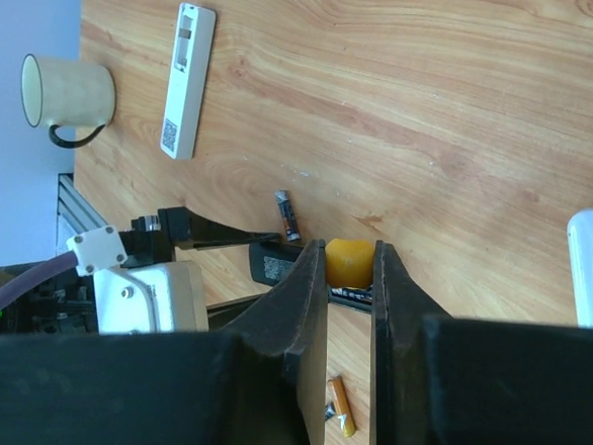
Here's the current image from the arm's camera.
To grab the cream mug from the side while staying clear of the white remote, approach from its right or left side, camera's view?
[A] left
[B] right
[A] left
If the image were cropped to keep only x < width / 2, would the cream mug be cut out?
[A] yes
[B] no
[B] no
